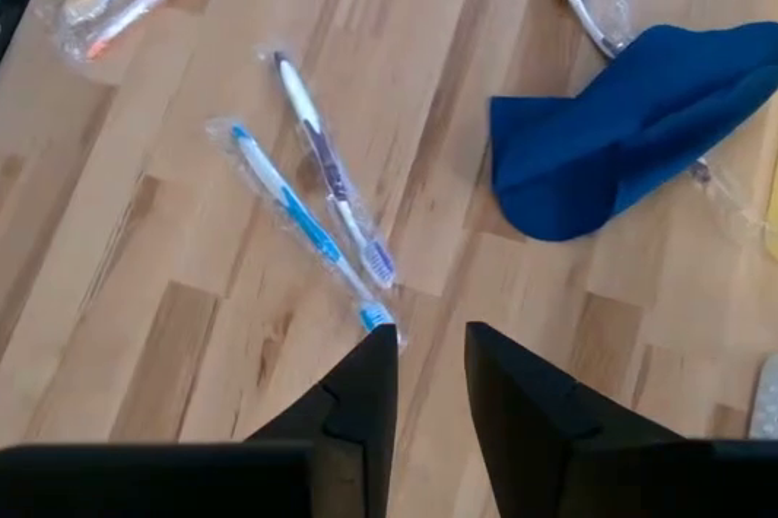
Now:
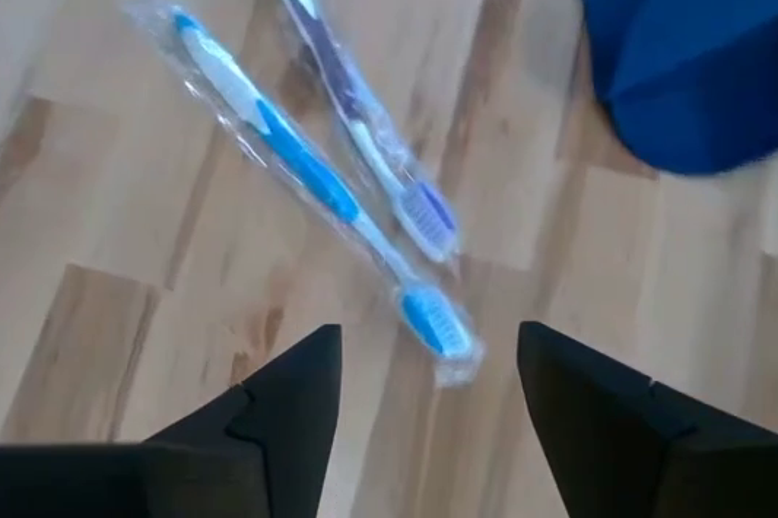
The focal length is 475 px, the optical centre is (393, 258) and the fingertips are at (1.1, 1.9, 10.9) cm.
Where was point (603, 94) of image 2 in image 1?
[496, 187]
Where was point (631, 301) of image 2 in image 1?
[501, 318]
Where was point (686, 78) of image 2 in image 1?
[550, 179]
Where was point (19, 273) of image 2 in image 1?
[141, 284]
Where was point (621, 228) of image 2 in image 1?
[499, 272]
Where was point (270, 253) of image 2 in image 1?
[287, 279]
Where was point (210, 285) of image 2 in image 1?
[251, 296]
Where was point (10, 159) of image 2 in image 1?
[135, 214]
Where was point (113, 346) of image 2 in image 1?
[194, 330]
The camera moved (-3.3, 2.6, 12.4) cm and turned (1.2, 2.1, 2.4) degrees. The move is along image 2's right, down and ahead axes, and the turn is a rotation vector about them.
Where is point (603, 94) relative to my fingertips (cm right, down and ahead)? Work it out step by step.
In image 1: (496, 187)
Lens distortion: small
Without the rotation = (496, 187) rotated by (-1.2, -2.1, -2.4) degrees = (475, 194)
Disparity in x = 475 - 603 = -128 px
Pixels from centre = 475 - 393 = 82 px
Depth = (focal length · move right - pixels from centre · move ahead) / disparity = (475 · (-3.3) - 82 · 12.4) / (-128) = (-1567.5 - 1016.8) / (-128) = -2584.3 / (-128) = 20.2 cm
Right of the camera = (x - centre x) · depth / focal length = (603 - 393) · 20.2 / 475 = 8.9 cm
Down from the camera = (y - centre y) · depth / focal length = (94 - 258) · 20.2 / 475 = -7.0 cm
Offset = (right, down, depth) - fingertips = (8.9, -7.0, 20.2) - (1.1, 1.9, 10.9) = (7.8, -8.9, 9.3) cm
Would closing now pinch that exact spot? no
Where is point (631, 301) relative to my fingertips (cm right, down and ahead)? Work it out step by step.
In image 1: (501, 318)
Lens distortion: small
Without the rotation = (501, 318) rotated by (-1.2, -2.1, -2.4) degrees = (486, 323)
Disparity in x = 486 - 631 = -145 px
Pixels from centre = 486 - 393 = 93 px
Depth = (focal length · move right - pixels from centre · move ahead) / disparity = (475 · (-3.3) - 93 · 12.4) / (-145) = (-1567.5 - 1153.2) / (-145) = -2720.7 / (-145) = 18.8 cm
Right of the camera = (x - centre x) · depth / focal length = (631 - 393) · 18.8 / 475 = 9.4 cm
Down from the camera = (y - centre y) · depth / focal length = (301 - 258) · 18.8 / 475 = 1.7 cm
Offset = (right, down, depth) - fingertips = (9.4, 1.7, 18.8) - (1.1, 1.9, 10.9) = (8.3, -0.2, 7.9) cm
Would closing now pinch that exact spot? no
